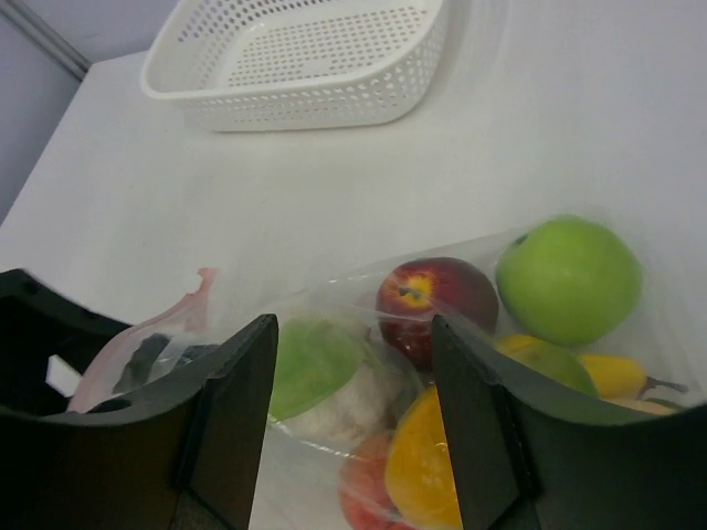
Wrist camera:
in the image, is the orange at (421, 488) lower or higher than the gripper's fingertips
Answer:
Lower
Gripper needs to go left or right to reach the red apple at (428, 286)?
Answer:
Right
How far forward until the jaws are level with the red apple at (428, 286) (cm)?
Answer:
Approximately 8.2 cm
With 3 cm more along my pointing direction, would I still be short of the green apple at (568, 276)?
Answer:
Yes
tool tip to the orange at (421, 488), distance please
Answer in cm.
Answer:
Approximately 10.0 cm
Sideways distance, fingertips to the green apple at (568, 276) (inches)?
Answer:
Right: 4.8 in
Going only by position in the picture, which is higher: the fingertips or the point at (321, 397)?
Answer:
The fingertips
